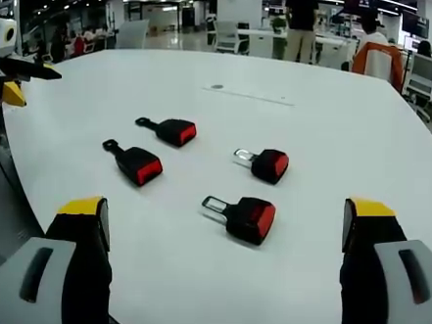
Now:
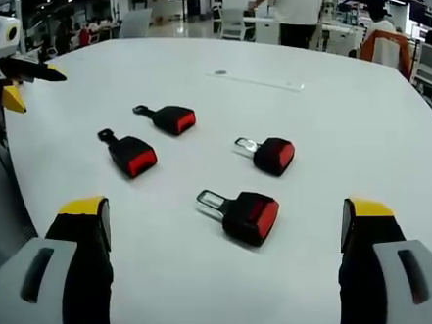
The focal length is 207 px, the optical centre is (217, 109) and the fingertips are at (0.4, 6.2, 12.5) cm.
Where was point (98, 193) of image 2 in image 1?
[97, 193]
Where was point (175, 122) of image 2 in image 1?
[178, 135]
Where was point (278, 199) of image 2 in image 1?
[275, 203]
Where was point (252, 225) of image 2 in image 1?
[253, 225]
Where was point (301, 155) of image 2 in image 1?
[295, 164]
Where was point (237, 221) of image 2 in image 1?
[239, 222]
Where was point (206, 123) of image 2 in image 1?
[206, 136]
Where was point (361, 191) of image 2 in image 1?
[359, 193]
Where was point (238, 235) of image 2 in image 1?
[240, 235]
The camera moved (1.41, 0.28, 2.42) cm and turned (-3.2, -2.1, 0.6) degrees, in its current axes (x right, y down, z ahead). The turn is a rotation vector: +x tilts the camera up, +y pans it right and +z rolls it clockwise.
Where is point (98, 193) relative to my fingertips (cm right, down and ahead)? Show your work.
In image 1: (97, 193)
Lens distortion: too large to triangulate
Depth by eye ≈ 23.1 cm
Right of the camera ≈ -16.2 cm
Down from the camera ≈ 11.4 cm
Offset = (right, down, depth) − fingertips = (-16.2, 11.4, 23.1) − (0.4, 6.2, 12.5) = (-16.6, 5.2, 10.6) cm
Between the fingers? no
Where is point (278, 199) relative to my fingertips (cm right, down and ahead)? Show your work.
In image 1: (275, 203)
Lens distortion: too large to triangulate
Depth by eye ≈ 22.8 cm
Right of the camera ≈ 7.5 cm
Down from the camera ≈ 11.0 cm
Offset = (right, down, depth) − fingertips = (7.5, 11.0, 22.8) − (0.4, 6.2, 12.5) = (7.1, 4.8, 10.3) cm
Between the fingers? no
